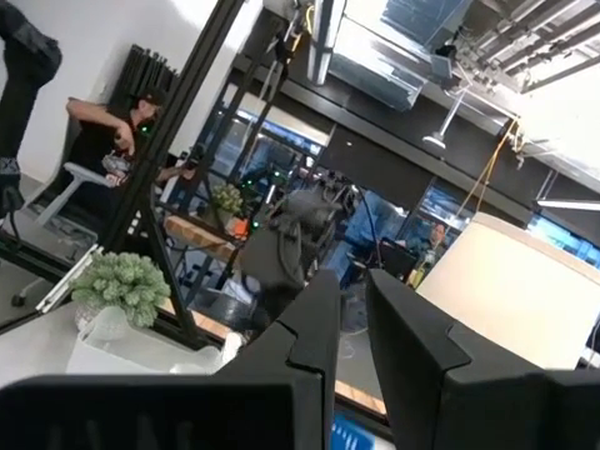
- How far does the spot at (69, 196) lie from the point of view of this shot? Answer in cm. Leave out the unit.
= 200.6
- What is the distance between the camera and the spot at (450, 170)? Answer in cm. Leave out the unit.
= 421.5
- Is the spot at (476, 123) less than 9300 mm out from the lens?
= yes
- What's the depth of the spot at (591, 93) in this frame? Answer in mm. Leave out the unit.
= 3061
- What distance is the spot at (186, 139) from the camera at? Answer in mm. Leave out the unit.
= 3671
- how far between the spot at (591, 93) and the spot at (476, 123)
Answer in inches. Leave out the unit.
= 46.6
